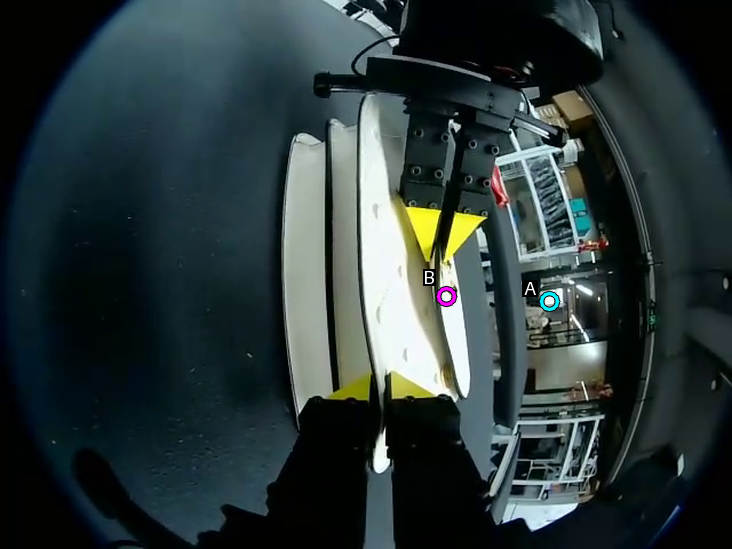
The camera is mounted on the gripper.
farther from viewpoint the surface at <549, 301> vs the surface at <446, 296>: the surface at <549, 301>
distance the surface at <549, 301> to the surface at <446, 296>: 538 cm
